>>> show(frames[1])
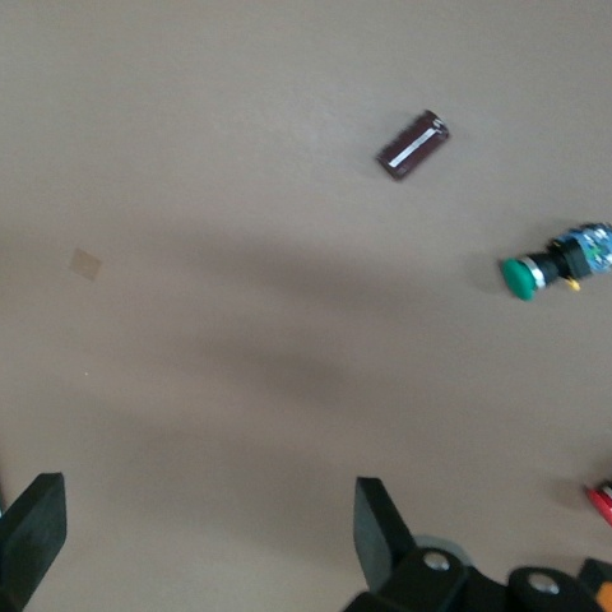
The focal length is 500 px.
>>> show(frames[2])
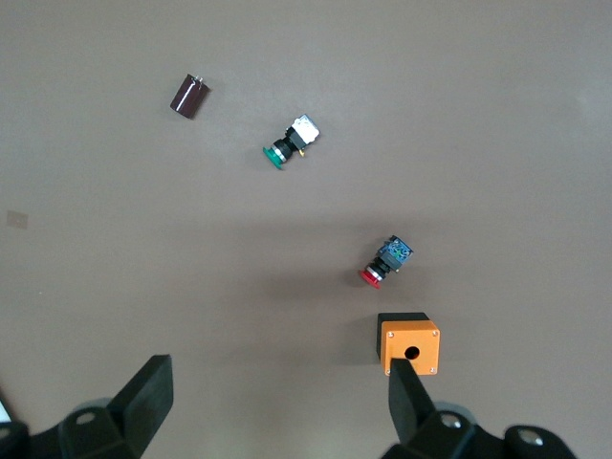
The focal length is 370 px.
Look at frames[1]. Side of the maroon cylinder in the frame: right.
